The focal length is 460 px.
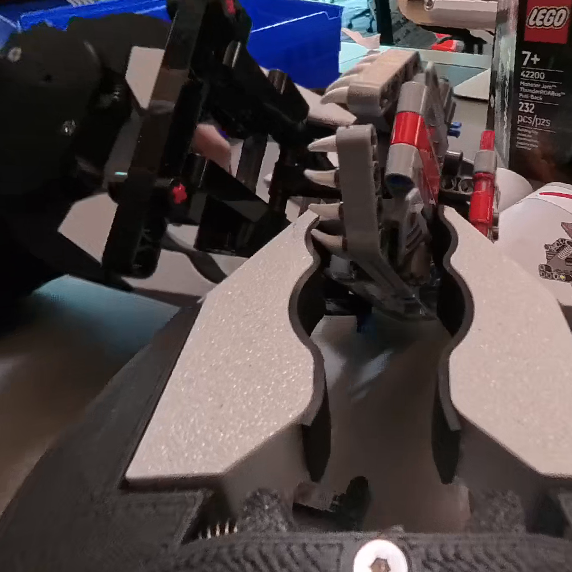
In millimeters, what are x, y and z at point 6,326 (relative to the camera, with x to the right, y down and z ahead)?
(-165, 22, 328)

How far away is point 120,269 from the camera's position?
0.426 ft

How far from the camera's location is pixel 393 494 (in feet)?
0.58

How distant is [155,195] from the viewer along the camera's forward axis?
123 millimetres

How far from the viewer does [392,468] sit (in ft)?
0.61

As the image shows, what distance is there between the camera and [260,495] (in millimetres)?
64

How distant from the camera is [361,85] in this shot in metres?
0.11

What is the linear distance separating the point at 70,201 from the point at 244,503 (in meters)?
0.17

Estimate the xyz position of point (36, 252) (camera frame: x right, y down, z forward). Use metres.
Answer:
(-0.094, -0.015, 0.206)

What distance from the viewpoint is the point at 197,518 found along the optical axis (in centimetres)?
6.5

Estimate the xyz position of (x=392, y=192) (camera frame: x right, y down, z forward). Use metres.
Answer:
(0.027, -0.023, 0.108)

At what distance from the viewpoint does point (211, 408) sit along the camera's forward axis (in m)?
0.08

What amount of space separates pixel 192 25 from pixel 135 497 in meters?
0.11

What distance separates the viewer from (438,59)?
2.106 feet
